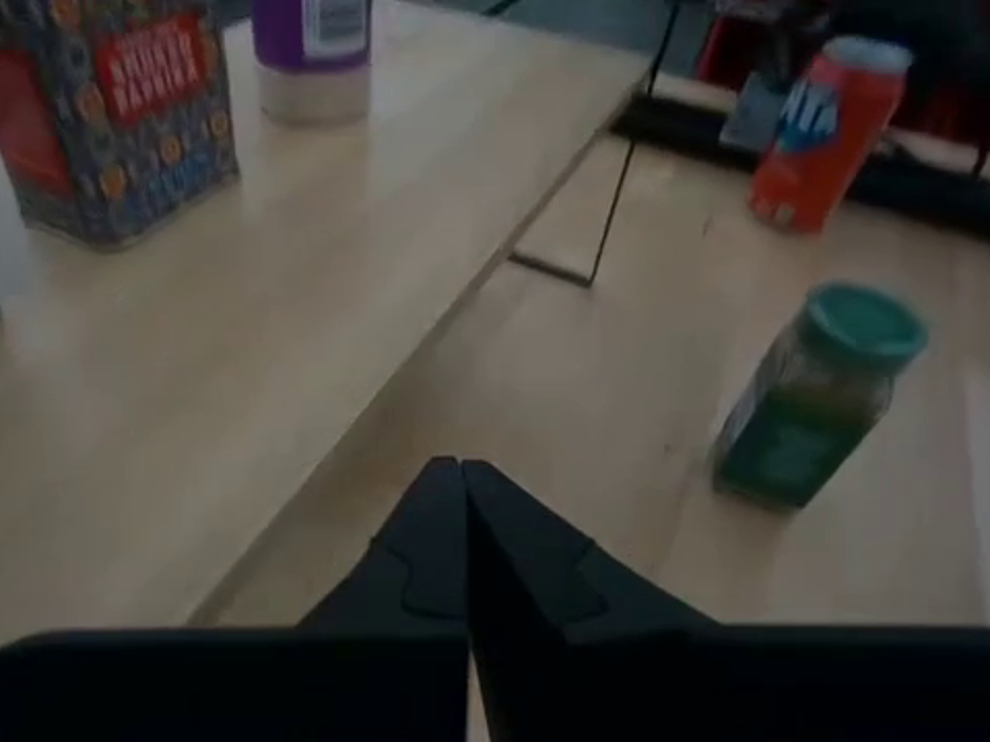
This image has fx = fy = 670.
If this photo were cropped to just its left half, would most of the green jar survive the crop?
no
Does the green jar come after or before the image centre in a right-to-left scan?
before
